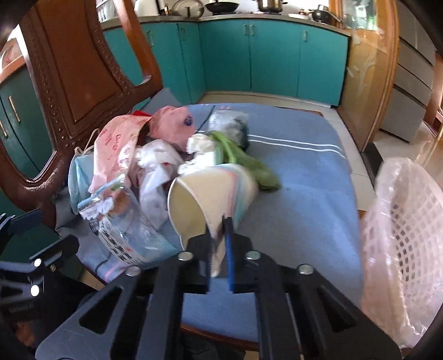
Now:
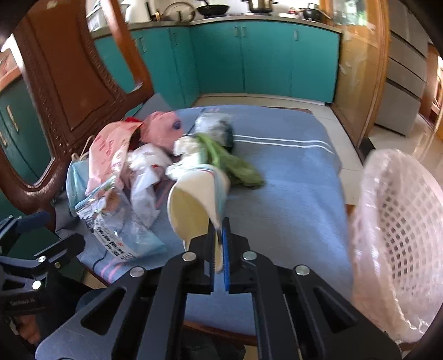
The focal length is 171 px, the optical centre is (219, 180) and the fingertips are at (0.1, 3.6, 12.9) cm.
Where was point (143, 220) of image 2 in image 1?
[153, 222]
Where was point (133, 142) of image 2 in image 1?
[141, 137]
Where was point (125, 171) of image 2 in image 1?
[133, 168]
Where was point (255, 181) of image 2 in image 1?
[271, 184]
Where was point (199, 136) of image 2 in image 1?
[213, 134]
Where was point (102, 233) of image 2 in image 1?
[108, 236]
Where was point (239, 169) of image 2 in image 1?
[255, 170]
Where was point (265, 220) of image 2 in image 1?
[281, 224]
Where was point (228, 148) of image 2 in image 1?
[243, 148]
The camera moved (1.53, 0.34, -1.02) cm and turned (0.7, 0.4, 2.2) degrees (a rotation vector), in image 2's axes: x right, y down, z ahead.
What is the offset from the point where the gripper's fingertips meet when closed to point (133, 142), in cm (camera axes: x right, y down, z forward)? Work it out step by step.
Same point in image 1: (141, 137)
Lens distortion: too large to triangulate
Depth by eye ~ 22.3 cm
Right of the camera ~ -12.7 cm
Down from the camera ~ -5.5 cm
Offset = (right, down, depth) - fingertips = (-12.7, -5.5, 22.3) - (0.1, 3.6, 12.9) = (-12.8, -9.1, 9.4) cm
Between the fingers? no
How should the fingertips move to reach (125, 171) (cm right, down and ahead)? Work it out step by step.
Same point in image 1: (133, 168)
Lens distortion: too large to triangulate
Depth by eye ~ 18.7 cm
Right of the camera ~ -11.5 cm
Down from the camera ~ -1.0 cm
Offset = (right, down, depth) - fingertips = (-11.5, -1.0, 18.7) - (0.1, 3.6, 12.9) = (-11.6, -4.6, 5.8) cm
Between the fingers? no
